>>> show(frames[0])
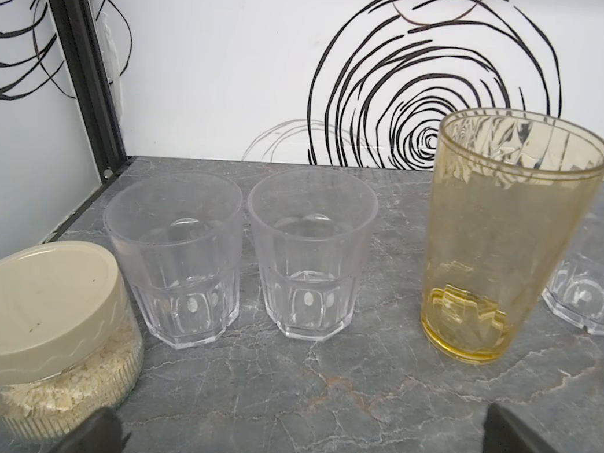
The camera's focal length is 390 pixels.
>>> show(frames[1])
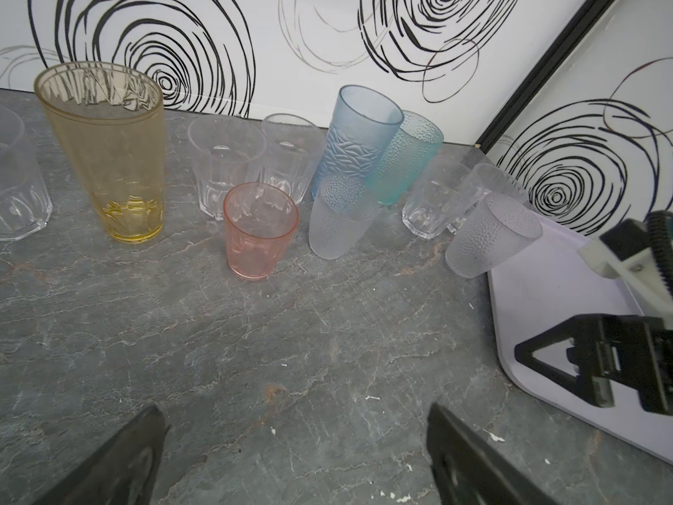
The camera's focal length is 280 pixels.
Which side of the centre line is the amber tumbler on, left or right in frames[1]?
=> left
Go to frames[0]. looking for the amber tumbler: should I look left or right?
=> right
